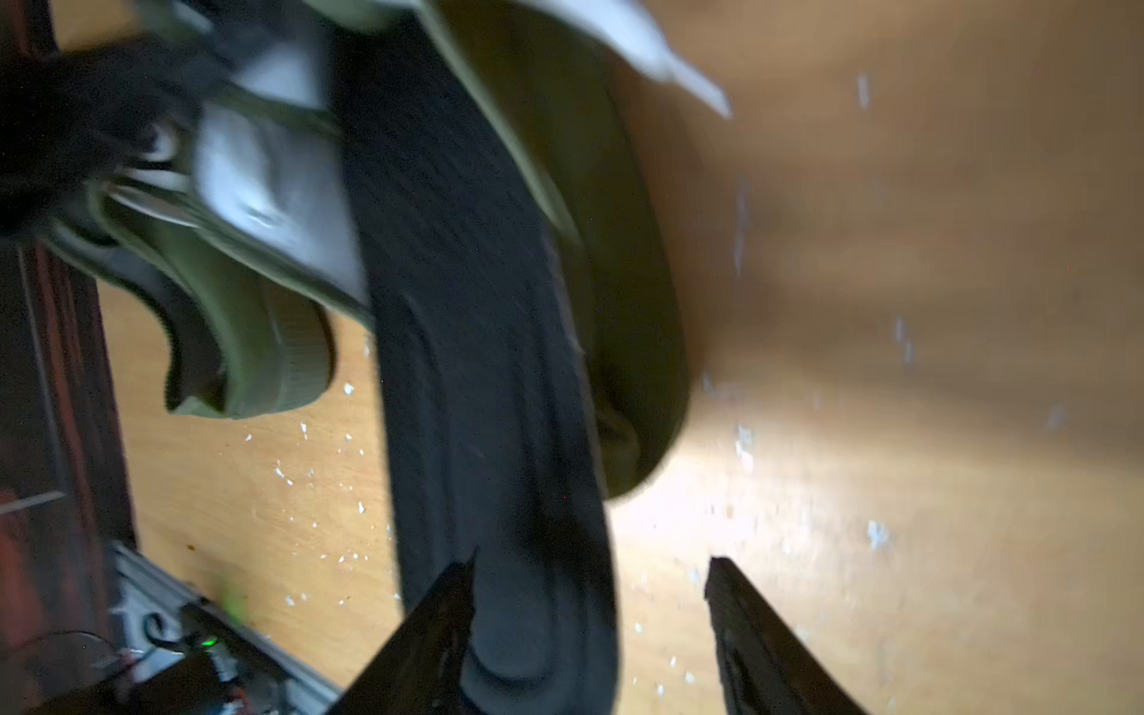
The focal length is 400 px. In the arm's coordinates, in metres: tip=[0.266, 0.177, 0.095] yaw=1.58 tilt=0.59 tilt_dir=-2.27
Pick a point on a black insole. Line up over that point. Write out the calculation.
Black insole: at (494, 487)
Spot straight below the gripper: (581, 579)
Offset right in the image ≈ -0.027 m
Offset up in the image ≈ 0.016 m
Image right, in the arm's axes = (cos(yaw), sin(yaw)) = (cos(1.58), sin(1.58)) = (-0.009, 1.000)
Image up, in the arm's axes = (-sin(yaw), cos(yaw)) = (-1.000, -0.009)
Move = offset right × image right + offset up × image up = -0.027 × (-0.009, 1.000) + 0.016 × (-1.000, -0.009) = (-0.016, -0.027) m
Goal = tip + move = (0.266, 0.177) + (-0.016, -0.027) = (0.250, 0.150) m
Length of the move = √((-0.016)² + (-0.027)²) = 0.031 m
Lined up already (within 0.02 m)? 0.031 ≥ 0.02, so no
